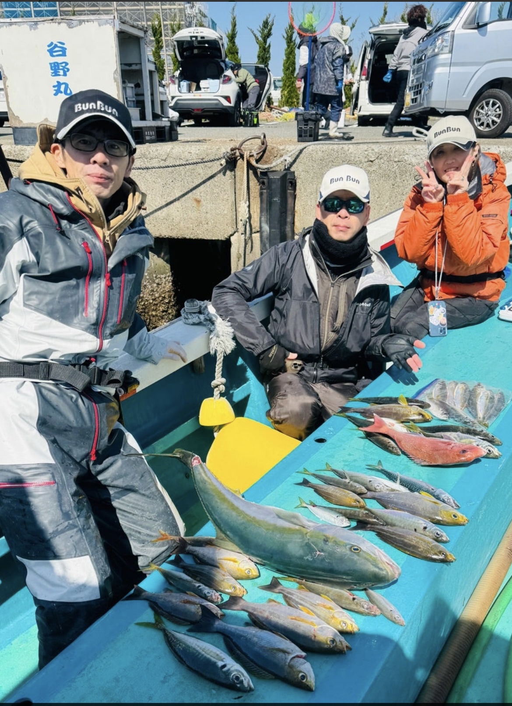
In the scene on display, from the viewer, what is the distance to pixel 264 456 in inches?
106

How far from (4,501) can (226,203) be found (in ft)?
23.8

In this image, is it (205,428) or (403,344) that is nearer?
(403,344)

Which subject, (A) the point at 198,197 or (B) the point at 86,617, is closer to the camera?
(B) the point at 86,617

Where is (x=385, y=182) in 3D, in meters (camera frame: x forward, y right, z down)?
(7.84, 1.87, -2.46)

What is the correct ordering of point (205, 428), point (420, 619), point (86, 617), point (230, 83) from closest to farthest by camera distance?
point (420, 619), point (86, 617), point (205, 428), point (230, 83)

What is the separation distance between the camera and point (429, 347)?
3.13 m

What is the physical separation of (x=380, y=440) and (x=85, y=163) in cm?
158

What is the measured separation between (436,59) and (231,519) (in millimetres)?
8322

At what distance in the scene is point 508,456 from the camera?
2.09m

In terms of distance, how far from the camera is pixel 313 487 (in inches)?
77.5

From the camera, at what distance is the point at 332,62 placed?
33.4 feet

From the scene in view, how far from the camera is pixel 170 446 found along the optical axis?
3217 mm

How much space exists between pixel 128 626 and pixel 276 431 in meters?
1.50

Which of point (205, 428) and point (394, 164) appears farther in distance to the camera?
point (394, 164)

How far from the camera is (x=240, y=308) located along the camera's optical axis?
311cm

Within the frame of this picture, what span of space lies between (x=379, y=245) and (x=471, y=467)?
2.55m

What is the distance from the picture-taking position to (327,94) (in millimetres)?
10398

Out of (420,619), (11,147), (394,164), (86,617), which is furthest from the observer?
(11,147)

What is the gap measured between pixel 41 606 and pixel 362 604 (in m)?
1.12

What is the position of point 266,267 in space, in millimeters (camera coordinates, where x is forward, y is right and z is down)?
(3195, 61, -501)

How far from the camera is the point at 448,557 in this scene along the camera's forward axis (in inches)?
64.4

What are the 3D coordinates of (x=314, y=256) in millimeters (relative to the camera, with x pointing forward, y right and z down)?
(3092, 333, -552)
